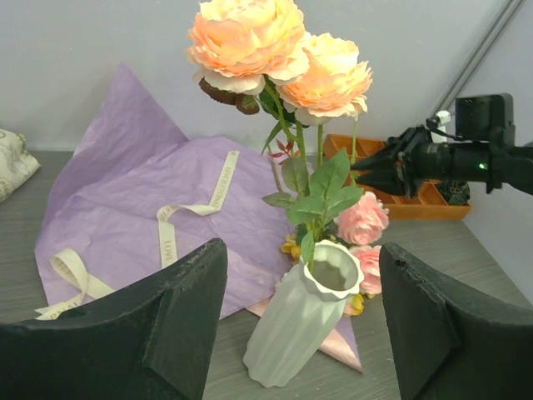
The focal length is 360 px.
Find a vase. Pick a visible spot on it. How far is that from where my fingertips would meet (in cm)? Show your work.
Where the fingertips would meet: at (301, 245), depth ≈ 14.9 cm
Vase: at (298, 321), depth ≈ 38.5 cm
Ahead = object depth - fingertip depth = 38.5 - 14.9 = 23.6 cm
Right of the fingertips ≈ -0.7 cm
Down from the fingertips ≈ 10.9 cm
Straight-line distance = sqrt(ahead^2 + right^2 + down^2) = sqrt(23.6^2 + (-0.7)^2 + 10.9^2) = 26.0 cm
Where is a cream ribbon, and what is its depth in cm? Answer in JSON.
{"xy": [65, 262], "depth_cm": 48.4}
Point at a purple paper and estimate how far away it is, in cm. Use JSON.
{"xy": [139, 170], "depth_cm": 67.2}
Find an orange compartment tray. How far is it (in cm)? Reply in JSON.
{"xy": [423, 207], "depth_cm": 87.8}
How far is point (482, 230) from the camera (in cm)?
93.7
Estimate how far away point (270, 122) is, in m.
0.85
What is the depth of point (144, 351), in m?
0.07
